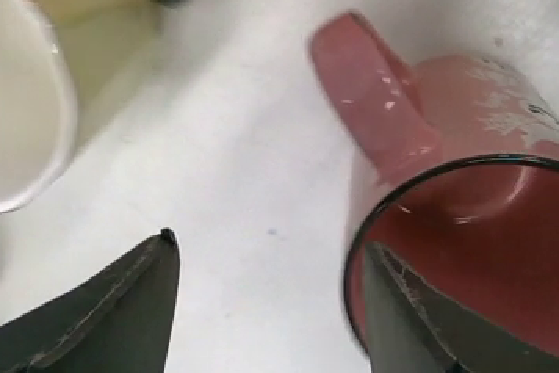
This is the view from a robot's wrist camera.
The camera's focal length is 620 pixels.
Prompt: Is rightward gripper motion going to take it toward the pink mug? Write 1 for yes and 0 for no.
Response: 1

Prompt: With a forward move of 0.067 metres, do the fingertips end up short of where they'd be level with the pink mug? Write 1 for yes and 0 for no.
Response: 1

